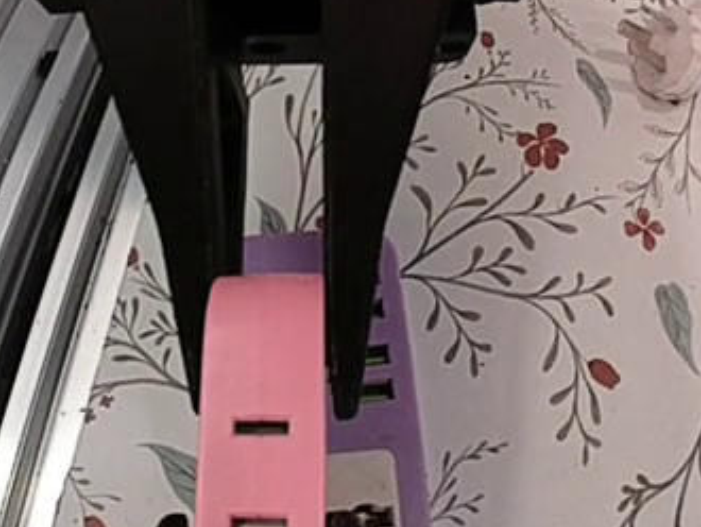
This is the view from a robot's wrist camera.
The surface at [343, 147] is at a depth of 4.2 inches.
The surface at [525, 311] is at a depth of 8.8 inches.
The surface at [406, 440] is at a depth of 6.9 inches.
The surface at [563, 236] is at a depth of 9.2 inches.
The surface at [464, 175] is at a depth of 9.5 inches.
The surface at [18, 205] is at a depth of 9.1 inches.
